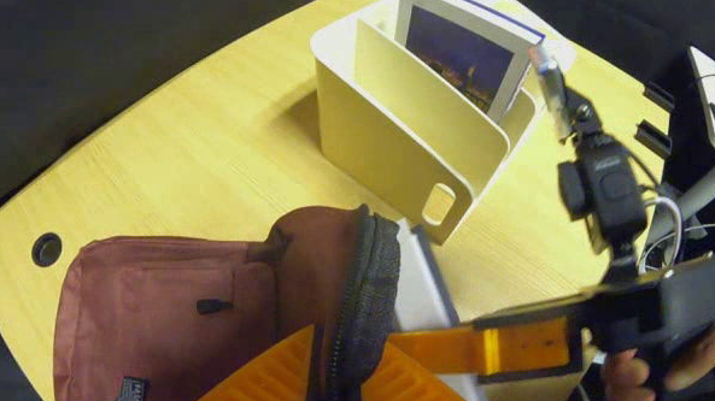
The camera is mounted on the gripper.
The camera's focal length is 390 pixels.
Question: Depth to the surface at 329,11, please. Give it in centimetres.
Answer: Roughly 68.8 cm from the viewpoint.

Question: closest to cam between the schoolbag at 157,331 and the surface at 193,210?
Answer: Looks like the schoolbag at 157,331.

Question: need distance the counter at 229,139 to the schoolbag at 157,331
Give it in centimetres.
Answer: Straight line: 30.7 cm.

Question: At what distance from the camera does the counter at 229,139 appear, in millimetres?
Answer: It's 496 mm away.

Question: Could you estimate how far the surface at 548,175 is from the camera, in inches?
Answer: 21.3 in, roughly.

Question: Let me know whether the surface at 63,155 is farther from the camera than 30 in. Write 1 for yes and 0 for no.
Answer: 0

